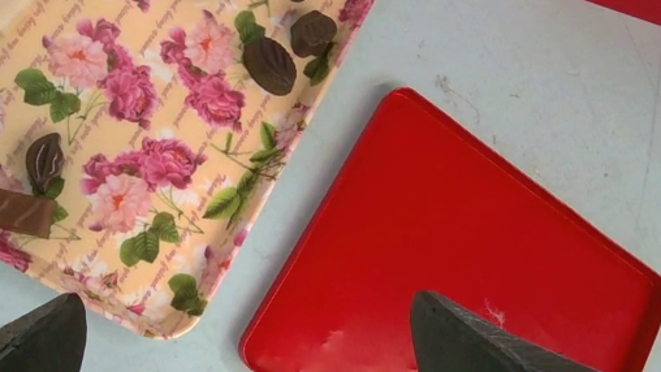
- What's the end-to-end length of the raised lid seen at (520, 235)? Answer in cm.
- Not in this picture.
- Ignore everything else; how wide is the chocolates seen at (269, 65)? Answer in cm.
- 2.5 cm.
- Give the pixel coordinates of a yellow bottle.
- Not in view.
